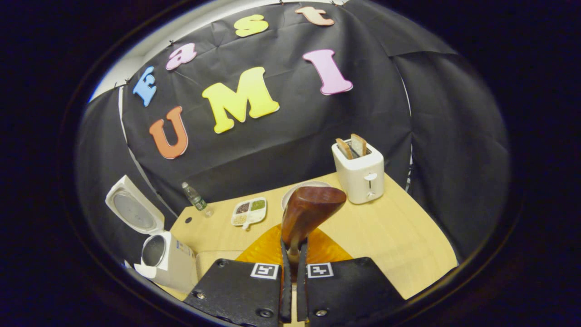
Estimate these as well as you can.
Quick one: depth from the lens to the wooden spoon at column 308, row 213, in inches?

3.1

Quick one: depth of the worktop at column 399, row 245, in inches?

9.3

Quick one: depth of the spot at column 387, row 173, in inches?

30.3

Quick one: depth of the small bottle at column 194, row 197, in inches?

21.6

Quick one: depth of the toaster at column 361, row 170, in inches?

14.1

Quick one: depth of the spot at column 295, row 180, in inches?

30.1

